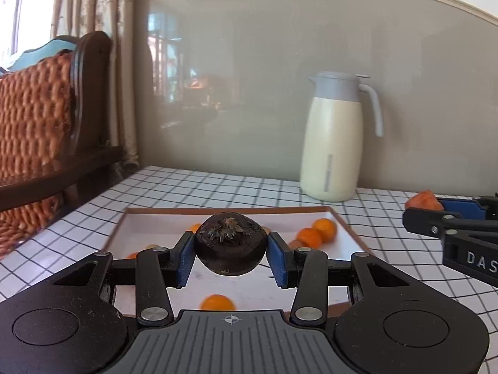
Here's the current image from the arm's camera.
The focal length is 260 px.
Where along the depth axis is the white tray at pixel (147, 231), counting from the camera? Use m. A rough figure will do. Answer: 0.40 m
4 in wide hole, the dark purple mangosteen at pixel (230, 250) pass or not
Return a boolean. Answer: True
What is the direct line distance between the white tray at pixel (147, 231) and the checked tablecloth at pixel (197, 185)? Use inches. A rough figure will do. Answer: 9 in
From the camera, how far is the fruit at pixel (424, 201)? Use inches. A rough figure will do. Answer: 6 in
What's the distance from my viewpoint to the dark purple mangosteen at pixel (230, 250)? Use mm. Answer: 132 mm
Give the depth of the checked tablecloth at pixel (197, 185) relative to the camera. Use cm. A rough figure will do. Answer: 62 cm
